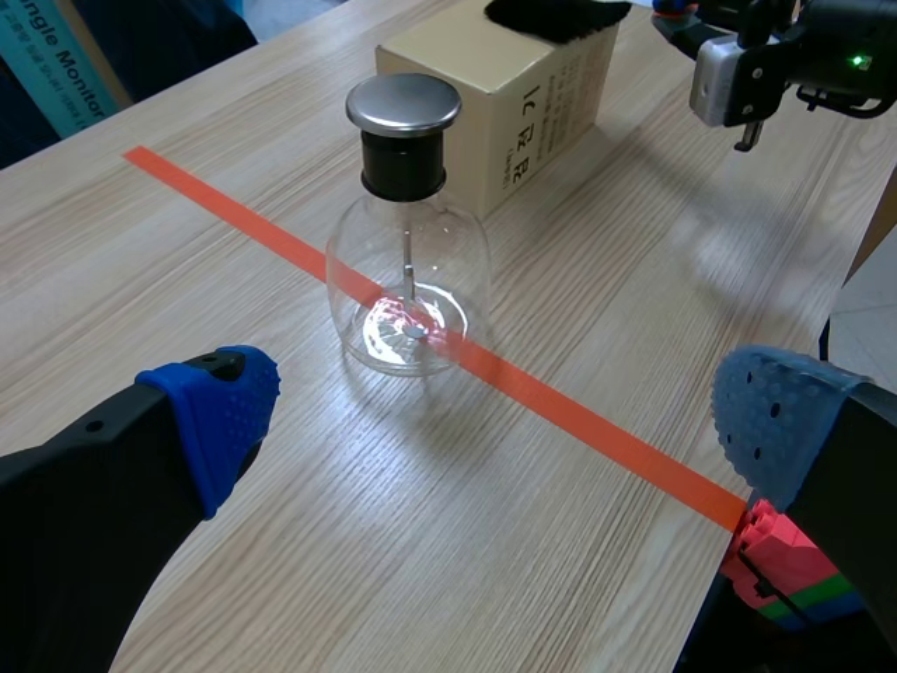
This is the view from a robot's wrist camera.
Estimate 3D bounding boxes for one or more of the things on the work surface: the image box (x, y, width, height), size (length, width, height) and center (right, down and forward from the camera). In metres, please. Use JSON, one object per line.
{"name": "clear glass jar", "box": [327, 193, 164, 183], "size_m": [0.085, 0.048, 0.104], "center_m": [-0.020, -0.020, 0.299]}

